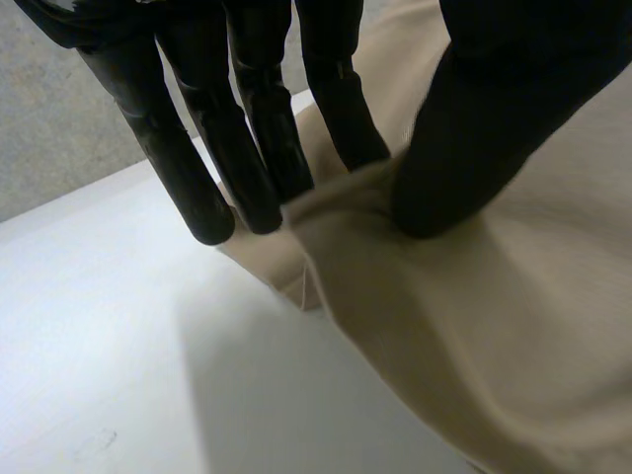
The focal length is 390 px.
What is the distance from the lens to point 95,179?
2.065 ft

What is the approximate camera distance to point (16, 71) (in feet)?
1.777

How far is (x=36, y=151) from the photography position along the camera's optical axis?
0.585 metres

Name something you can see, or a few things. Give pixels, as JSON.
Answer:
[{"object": "shorts", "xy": [474, 327]}]

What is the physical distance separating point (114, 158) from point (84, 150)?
43mm

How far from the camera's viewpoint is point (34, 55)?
0.543 m

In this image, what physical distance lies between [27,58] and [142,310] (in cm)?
48.3

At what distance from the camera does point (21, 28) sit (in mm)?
528

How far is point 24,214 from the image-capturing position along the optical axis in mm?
595

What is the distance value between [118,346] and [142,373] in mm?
39

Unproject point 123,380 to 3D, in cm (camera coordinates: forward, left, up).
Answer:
(24.4, 12.2, -8.9)

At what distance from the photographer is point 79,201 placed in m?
0.561

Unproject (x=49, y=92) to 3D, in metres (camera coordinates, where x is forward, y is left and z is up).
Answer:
(0.565, 0.393, 0.218)

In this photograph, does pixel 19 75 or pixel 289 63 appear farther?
pixel 289 63

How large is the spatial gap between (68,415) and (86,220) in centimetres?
31.5

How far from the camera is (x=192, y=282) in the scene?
0.304m
